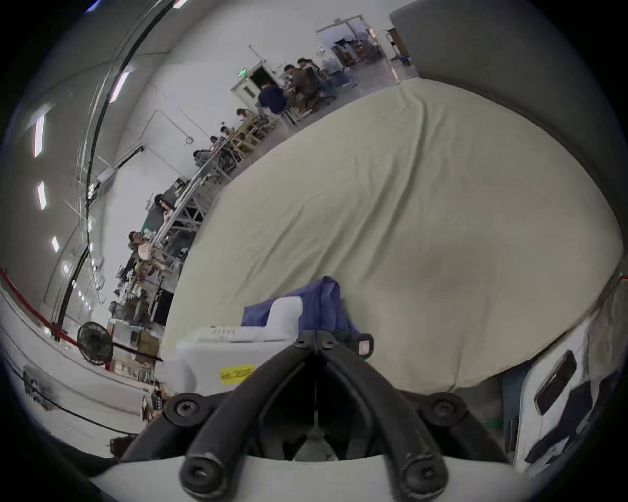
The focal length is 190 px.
- Distance from camera: which is greater, the spot at (x=409, y=312) or the spot at (x=359, y=171)?
- The spot at (x=359, y=171)
- Distance from camera: which is greater, the spot at (x=459, y=304) or the spot at (x=255, y=214)?
- The spot at (x=255, y=214)
- Distance from camera: which is greater, the spot at (x=275, y=283) or the spot at (x=401, y=356)?
- The spot at (x=275, y=283)
